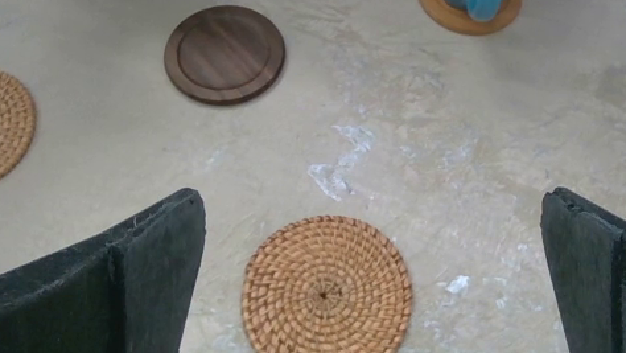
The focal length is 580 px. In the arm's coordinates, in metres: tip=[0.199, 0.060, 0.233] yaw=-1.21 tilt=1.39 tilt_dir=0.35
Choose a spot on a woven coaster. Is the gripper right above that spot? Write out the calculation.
Woven coaster: pixel (328, 282)
Where the gripper would land: (357, 340)
Gap right in the picture ≈ -0.019 m
Gap up in the picture ≈ 0.035 m
Picture right, in the arm's axes = (cos(yaw), sin(yaw)) = (cos(-1.21), sin(-1.21)) = (0.353, -0.936)
Picture up, in the arm's axes = (-sin(yaw), cos(yaw)) = (0.936, 0.353)
Move = gap right × picture right + gap up × picture up = -0.019 × (0.353, -0.936) + 0.035 × (0.936, 0.353) = (0.026, 0.030) m
New position = tip + move = (0.199, 0.060) + (0.026, 0.030) = (0.225, 0.090) m
Length of the move = √(0.026² + 0.030²) = 0.040 m
Lined up (within 0.02 m)? 0.040 ≥ 0.02, so no
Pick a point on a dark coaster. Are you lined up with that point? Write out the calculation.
Dark coaster: pixel (226, 48)
Where the gripper would land: (357, 340)
Gap right in the picture ≈ -0.102 m
Gap up in the picture ≈ 0.211 m
Picture right, in the arm's axes = (cos(yaw), sin(yaw)) = (cos(-1.21), sin(-1.21)) = (0.353, -0.936)
Picture up, in the arm's axes = (-sin(yaw), cos(yaw)) = (0.936, 0.353)
Move = gap right × picture right + gap up × picture up = -0.102 × (0.353, -0.936) + 0.211 × (0.936, 0.353) = (0.161, 0.170) m
New position = tip + move = (0.199, 0.060) + (0.161, 0.170) = (0.360, 0.230) m
Length of the move = √(0.161² + 0.170²) = 0.234 m
Lined up (within 0.02 m)? 0.234 ≥ 0.02, so no
